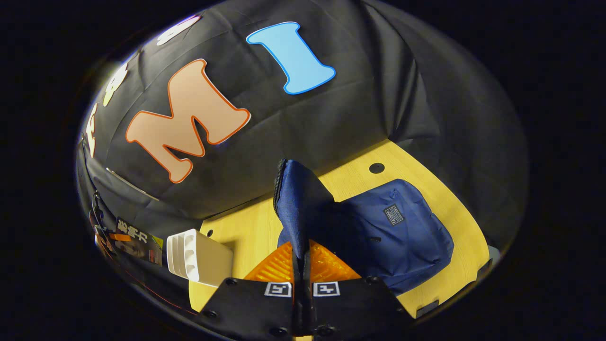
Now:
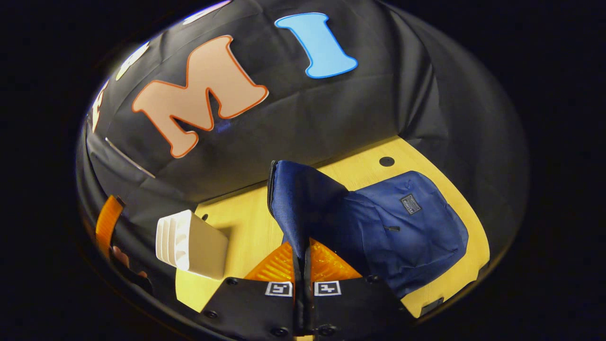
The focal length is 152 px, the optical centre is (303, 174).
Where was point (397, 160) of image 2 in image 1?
[387, 165]
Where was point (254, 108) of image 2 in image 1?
[240, 131]
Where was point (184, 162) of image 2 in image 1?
[183, 186]
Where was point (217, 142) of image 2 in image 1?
[210, 166]
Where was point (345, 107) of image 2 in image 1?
[328, 119]
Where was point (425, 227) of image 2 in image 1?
[407, 237]
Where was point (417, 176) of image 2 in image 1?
[402, 185]
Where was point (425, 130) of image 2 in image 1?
[415, 130]
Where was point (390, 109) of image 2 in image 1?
[376, 114]
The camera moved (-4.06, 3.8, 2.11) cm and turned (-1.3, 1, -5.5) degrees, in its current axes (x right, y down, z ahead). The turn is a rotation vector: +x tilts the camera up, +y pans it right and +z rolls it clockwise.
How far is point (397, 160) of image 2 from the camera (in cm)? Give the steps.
In image 1: (387, 165)
Lens distortion: too large to triangulate
Depth: about 45.8 cm
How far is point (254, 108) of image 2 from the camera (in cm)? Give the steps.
In image 1: (240, 131)
Lens distortion: too large to triangulate
Depth: about 36.2 cm
